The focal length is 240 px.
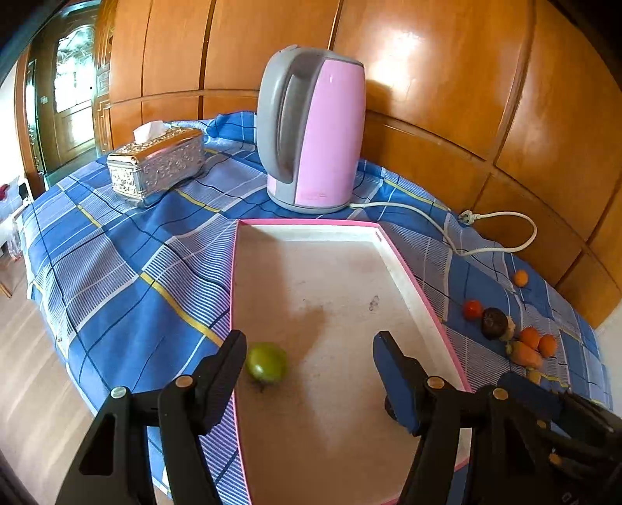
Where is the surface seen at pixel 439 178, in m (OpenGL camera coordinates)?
(0.275, 0.194, -0.422)

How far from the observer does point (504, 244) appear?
1.377ft

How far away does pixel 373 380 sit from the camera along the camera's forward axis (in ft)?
0.605

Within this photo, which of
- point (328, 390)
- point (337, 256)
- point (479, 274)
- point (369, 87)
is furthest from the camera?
point (369, 87)

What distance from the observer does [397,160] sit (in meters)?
0.441

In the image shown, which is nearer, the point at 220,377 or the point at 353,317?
the point at 220,377

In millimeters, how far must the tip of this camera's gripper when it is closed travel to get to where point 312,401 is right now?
74

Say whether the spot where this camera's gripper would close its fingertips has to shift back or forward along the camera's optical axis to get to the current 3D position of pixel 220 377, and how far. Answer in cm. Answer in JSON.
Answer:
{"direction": "back", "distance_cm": 5.1}

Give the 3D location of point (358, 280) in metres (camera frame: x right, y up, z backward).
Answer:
(0.056, -0.011, -0.266)

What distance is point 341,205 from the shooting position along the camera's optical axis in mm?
357

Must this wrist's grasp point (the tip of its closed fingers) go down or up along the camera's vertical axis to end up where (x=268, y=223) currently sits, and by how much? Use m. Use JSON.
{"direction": "up", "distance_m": 0.092}

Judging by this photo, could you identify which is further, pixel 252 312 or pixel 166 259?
pixel 166 259

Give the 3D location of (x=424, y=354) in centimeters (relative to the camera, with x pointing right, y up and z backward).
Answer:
(11.5, -8.3, -20.7)

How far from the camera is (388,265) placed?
0.942 ft

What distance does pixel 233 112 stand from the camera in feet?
1.681

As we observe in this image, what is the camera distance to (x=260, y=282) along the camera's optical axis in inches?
9.43

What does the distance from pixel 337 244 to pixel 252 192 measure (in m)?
0.177

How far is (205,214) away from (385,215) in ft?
0.954

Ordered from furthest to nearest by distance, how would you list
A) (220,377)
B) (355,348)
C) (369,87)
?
(369,87) → (355,348) → (220,377)

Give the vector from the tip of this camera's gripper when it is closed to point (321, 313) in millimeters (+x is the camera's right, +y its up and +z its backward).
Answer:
(13, -6, -96)

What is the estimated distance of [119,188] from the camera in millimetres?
305

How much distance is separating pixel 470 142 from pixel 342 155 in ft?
0.977

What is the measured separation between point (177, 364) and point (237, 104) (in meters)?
0.621

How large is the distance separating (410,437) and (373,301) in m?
0.145

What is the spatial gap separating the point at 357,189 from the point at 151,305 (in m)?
0.398

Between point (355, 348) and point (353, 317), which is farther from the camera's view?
point (353, 317)

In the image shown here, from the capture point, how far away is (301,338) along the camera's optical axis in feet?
0.668
